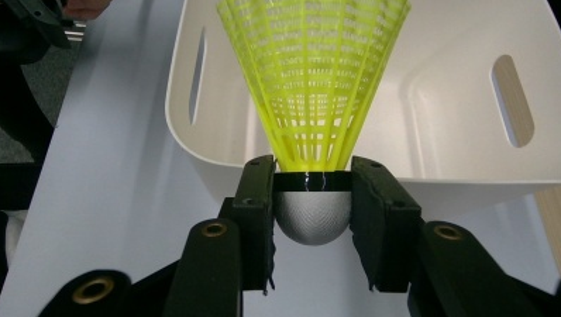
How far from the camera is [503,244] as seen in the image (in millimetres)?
307

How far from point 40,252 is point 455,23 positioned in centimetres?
42.8

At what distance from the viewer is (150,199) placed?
29.1cm

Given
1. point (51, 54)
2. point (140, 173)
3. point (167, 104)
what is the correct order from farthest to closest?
point (51, 54) > point (140, 173) > point (167, 104)

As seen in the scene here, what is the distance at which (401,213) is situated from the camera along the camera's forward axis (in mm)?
70

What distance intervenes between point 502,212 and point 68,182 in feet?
1.44

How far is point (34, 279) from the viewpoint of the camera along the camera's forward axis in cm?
25.7

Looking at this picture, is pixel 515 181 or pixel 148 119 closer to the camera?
pixel 515 181

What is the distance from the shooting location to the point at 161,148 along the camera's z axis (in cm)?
31.2

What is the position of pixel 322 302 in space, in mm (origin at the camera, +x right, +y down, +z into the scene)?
(37, 128, 271)

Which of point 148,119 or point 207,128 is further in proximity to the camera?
point 148,119

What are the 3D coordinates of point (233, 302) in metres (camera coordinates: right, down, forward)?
(-0.008, 0.023, 0.049)

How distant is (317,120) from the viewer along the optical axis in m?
0.09

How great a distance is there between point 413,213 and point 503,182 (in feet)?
0.43

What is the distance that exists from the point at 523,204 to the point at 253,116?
1.001 feet

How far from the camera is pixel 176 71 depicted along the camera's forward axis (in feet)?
0.57

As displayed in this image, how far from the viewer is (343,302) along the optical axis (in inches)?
10.75

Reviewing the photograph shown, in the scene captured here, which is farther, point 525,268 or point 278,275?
point 525,268

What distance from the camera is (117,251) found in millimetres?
271

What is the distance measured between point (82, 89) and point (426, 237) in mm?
368

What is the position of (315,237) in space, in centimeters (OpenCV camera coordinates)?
(1.0, 2.3, 9.0)

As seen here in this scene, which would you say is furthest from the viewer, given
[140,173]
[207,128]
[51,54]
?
[51,54]

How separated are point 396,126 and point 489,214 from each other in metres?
0.13
